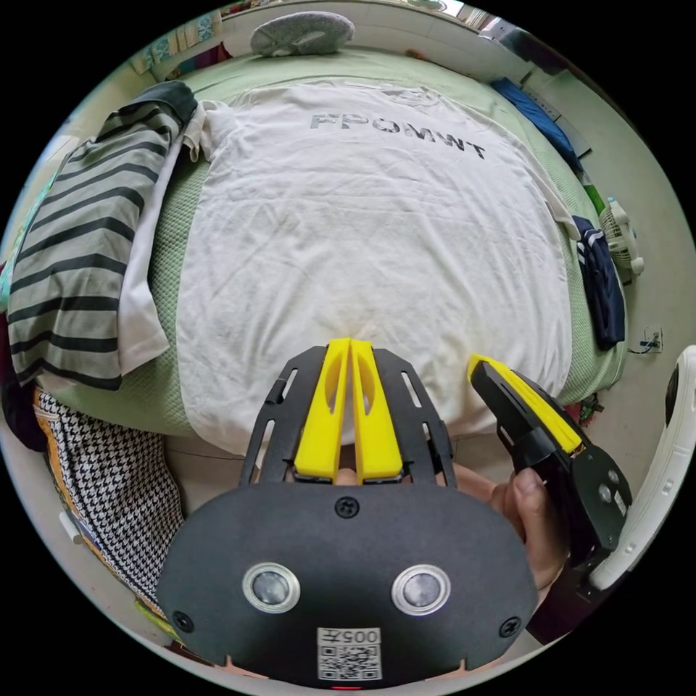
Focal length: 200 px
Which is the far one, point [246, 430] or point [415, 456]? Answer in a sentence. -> Of point [246, 430] and point [415, 456], the one farther from the camera is point [246, 430].
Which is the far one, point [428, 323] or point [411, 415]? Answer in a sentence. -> Of point [428, 323] and point [411, 415], the one farther from the camera is point [428, 323].
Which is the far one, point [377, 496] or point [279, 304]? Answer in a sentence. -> Of point [377, 496] and point [279, 304], the one farther from the camera is point [279, 304].
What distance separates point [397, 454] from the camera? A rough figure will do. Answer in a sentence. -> From the look of it, point [397, 454] is 67 millimetres from the camera.
